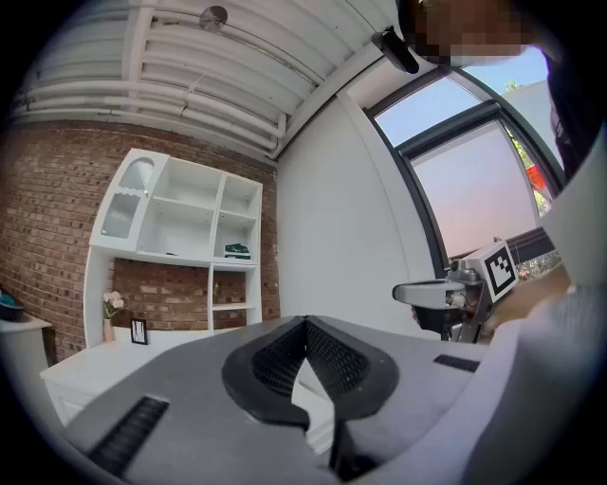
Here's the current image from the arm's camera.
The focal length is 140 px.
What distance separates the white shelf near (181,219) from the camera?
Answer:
847 millimetres.
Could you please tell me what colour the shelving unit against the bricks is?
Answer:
The shelving unit is white.
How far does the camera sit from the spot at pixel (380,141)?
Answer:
691 millimetres.
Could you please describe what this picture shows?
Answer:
A fisheye view over a gripper with dark, textured jaws shows a room with a brick wall, a white shelving unit, a large window, and a person partly visible at the right.
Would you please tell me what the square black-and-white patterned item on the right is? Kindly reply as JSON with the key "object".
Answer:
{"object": "fiducial marker"}
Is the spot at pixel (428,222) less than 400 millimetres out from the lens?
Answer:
No.
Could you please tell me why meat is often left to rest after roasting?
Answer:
Resting lets the juices settle back through the meat, so less is lost when it is carved.
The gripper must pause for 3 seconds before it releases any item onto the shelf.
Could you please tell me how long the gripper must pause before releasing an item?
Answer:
The gripper must pause for 3 seconds.
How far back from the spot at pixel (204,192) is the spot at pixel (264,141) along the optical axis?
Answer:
302 millimetres.
